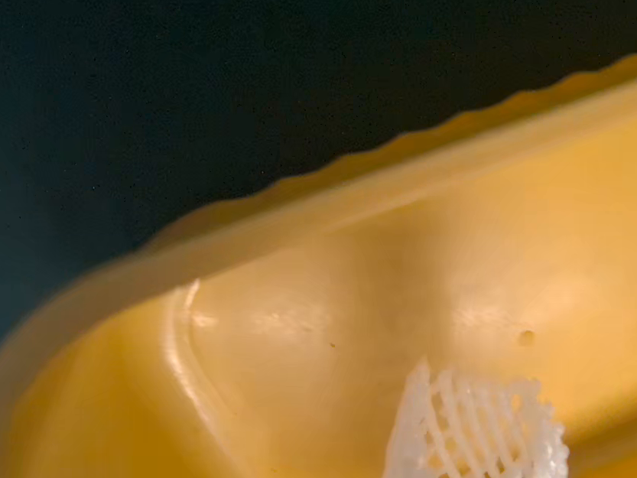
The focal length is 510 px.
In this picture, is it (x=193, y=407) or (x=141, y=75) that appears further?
(x=193, y=407)

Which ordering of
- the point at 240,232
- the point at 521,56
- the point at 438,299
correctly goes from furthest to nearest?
the point at 438,299
the point at 521,56
the point at 240,232

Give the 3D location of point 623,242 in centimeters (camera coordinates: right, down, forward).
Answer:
(9.9, 0.0, 15.1)

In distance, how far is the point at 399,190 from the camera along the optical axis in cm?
9.7

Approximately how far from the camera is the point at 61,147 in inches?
5.67

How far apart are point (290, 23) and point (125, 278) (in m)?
0.068

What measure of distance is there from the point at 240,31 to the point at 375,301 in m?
0.071

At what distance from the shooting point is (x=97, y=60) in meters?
0.137

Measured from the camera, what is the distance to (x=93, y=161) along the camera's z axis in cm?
14.5

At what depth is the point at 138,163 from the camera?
14.5cm

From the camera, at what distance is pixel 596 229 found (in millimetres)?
149

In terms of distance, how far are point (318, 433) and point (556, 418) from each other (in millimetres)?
91

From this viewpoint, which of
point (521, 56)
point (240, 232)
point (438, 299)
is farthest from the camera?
point (438, 299)

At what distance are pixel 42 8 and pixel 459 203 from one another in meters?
0.098

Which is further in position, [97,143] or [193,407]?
[193,407]

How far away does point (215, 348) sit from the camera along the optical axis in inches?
6.26

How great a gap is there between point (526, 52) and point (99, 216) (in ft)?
0.376

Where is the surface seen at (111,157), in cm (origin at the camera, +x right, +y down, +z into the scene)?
(-4.5, -1.6, 14.5)

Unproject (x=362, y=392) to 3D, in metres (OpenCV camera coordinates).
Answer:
(0.014, 0.047, 0.167)

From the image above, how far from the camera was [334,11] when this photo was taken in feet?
0.435

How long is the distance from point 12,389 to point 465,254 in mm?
107

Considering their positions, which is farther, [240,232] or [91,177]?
[91,177]

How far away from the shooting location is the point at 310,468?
0.177m
